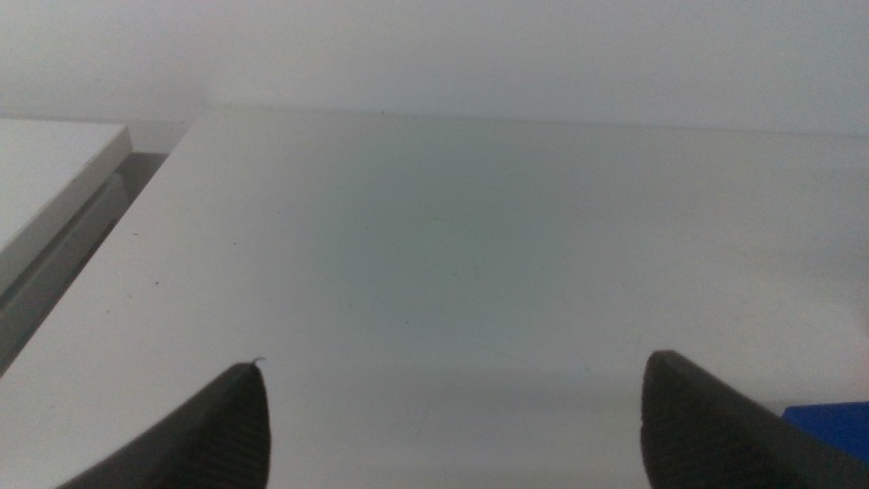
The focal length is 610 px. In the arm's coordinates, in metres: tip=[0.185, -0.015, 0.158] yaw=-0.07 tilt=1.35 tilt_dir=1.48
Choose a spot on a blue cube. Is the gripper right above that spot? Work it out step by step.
Blue cube: pixel (830, 421)
Going straight down, the gripper lands: below the picture
Gap right in the picture ≈ 0.170 m
Gap up in the picture ≈ 0.087 m
Picture right, in the arm's axes = (cos(yaw), sin(yaw)) = (cos(-0.07), sin(-0.07)) = (0.998, -0.070)
Picture up, in the arm's axes = (-sin(yaw), cos(yaw)) = (0.070, 0.998)
Move = gap right × picture right + gap up × picture up = 0.170 × (0.998, -0.070) + 0.087 × (0.070, 0.998) = (0.176, 0.075) m
Target = tip + move = (0.185, -0.015) + (0.176, 0.075) = (0.361, 0.060) m
Length of the move = √(0.176² + 0.075²) = 0.191 m
Lined up (within 0.02 m)? 0.191 ≥ 0.02, so no
